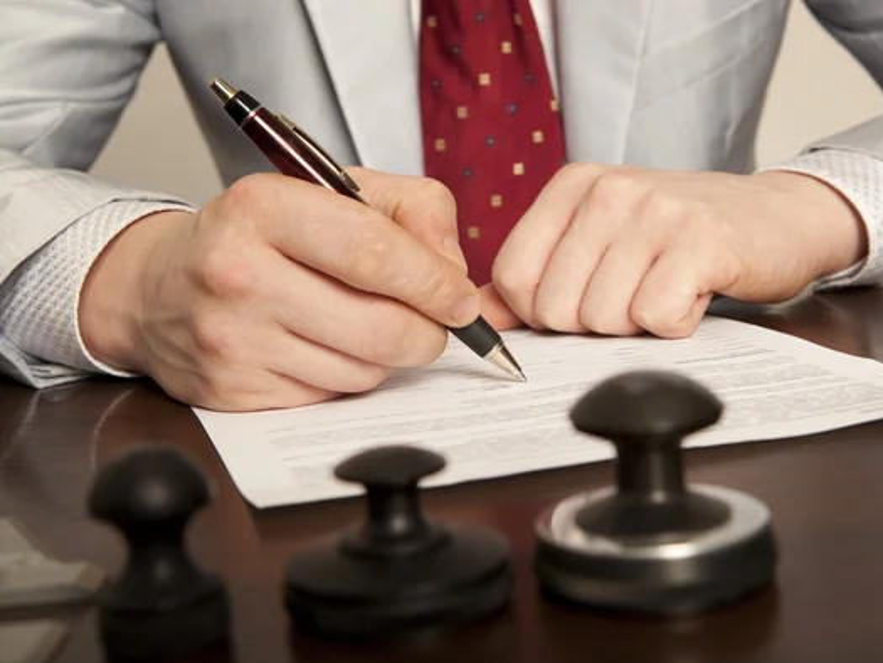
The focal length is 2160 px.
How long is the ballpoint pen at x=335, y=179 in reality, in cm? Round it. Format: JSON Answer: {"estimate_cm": 15}
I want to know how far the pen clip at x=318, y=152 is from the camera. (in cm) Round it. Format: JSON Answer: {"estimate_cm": 75}
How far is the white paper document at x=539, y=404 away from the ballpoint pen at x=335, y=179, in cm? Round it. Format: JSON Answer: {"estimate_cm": 12}
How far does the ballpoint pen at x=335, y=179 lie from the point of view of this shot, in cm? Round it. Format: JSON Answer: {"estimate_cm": 75}
